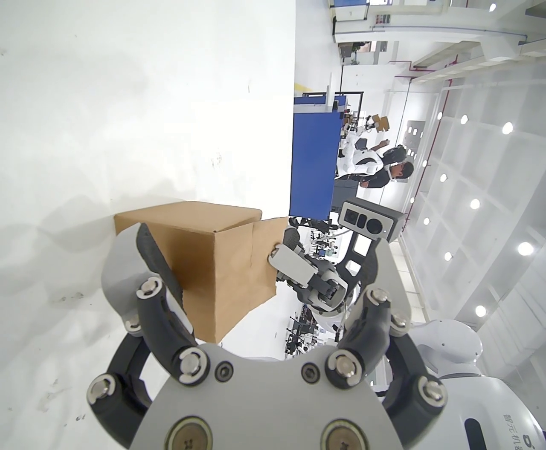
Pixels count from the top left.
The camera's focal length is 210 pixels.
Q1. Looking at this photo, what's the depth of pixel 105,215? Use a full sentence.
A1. Looking through the camera, pixel 105,215 is about 13.2cm away.

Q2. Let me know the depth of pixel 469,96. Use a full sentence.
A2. Relative to the camera, pixel 469,96 sits at a depth of 484.5cm.

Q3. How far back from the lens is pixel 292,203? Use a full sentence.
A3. From the lens, pixel 292,203 is about 132.1cm away.

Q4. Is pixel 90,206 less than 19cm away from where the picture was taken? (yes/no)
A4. Yes.

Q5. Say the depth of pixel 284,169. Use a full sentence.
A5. Relative to the camera, pixel 284,169 sits at a depth of 55.0cm.

